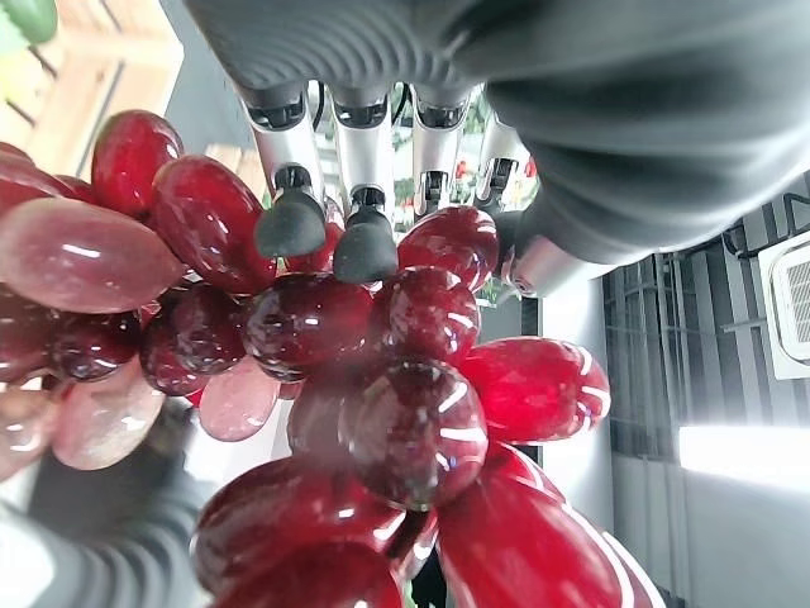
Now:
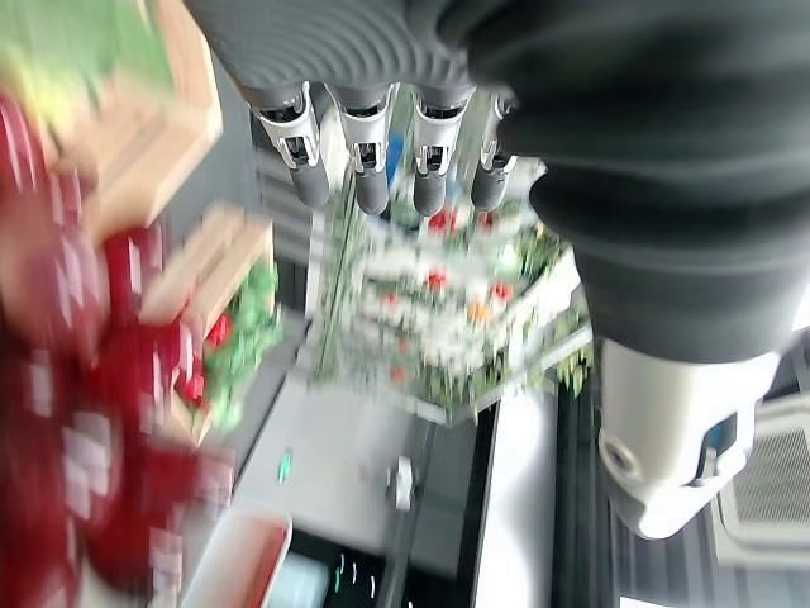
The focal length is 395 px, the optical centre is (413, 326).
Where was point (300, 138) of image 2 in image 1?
moved
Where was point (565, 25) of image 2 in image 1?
on the gripper
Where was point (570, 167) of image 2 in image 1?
on the gripper
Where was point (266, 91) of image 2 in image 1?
on the gripper
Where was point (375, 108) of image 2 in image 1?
on the gripper
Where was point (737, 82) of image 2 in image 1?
on the gripper
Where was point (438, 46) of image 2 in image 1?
on the gripper
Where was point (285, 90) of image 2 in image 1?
on the gripper
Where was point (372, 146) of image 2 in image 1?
moved
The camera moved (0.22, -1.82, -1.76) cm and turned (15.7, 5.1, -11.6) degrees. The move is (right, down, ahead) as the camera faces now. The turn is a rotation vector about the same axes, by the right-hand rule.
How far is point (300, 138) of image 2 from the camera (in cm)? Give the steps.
Match in image 1: it moved, so can't triangulate
Estimated depth ≈ 12.8 cm
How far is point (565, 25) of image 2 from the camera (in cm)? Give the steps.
Match in image 1: it moves with the camera, so can't triangulate
Estimated depth ≈ 4.7 cm
